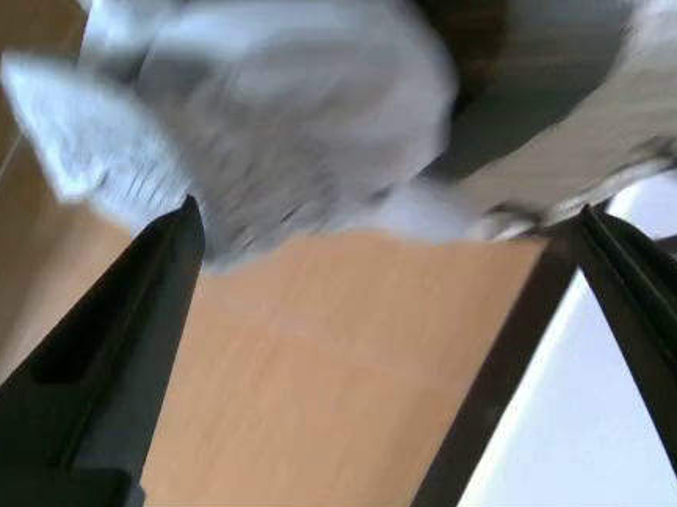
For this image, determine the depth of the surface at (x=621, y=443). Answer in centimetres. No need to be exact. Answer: About 72cm
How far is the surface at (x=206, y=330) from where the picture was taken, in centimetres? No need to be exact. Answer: About 68cm
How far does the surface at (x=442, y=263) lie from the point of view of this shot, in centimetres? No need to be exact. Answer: About 80cm
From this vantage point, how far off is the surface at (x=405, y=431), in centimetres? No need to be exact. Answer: About 87cm
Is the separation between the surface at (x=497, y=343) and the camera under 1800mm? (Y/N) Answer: Y
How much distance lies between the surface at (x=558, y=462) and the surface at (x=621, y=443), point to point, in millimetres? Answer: About 103mm
